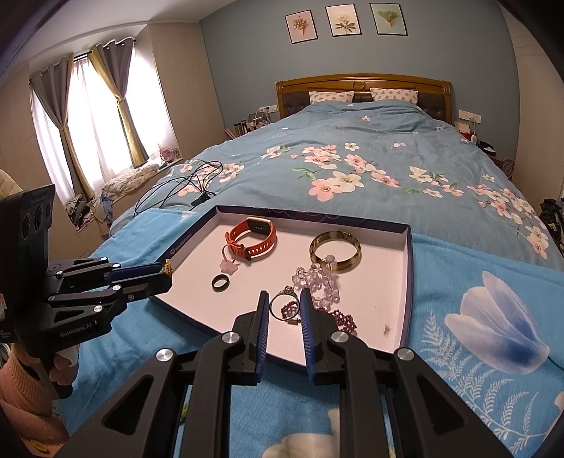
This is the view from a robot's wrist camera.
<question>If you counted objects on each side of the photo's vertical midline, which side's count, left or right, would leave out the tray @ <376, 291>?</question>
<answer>Left.</answer>
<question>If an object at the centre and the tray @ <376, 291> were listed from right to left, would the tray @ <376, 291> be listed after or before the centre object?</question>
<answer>Before.</answer>
